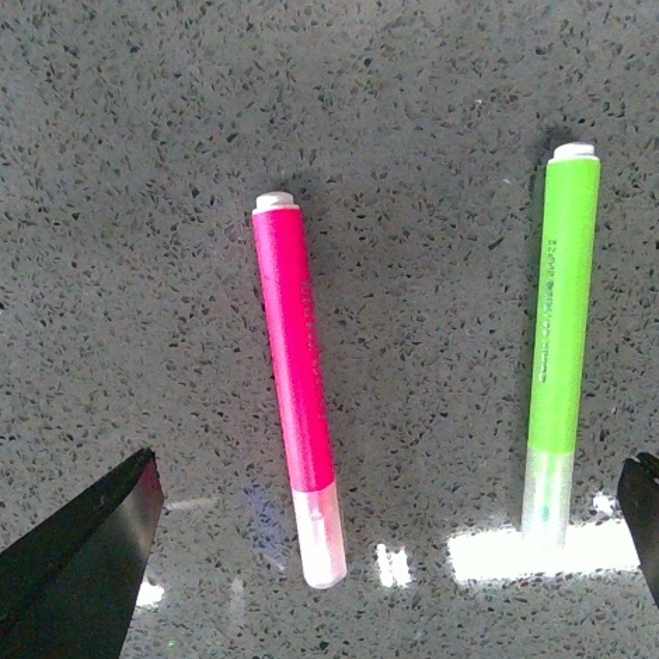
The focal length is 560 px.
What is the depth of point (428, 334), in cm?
18.6
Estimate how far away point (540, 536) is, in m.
0.19
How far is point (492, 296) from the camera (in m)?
0.18
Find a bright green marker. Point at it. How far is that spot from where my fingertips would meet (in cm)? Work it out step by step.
Where the fingertips would meet: pixel (379, 468), depth ≈ 10.0 cm
Bright green marker: pixel (558, 352), depth ≈ 17.4 cm
Forward = object depth - fingertip depth = 17.4 - 10.0 = 7.4 cm
Right of the fingertips ≈ 6.2 cm
Down from the fingertips ≈ -2.0 cm
Total distance = sqrt(forward^2 + right^2 + down^2) = sqrt(7.4^2 + 6.2^2 + (-2.0)^2) = 9.9 cm
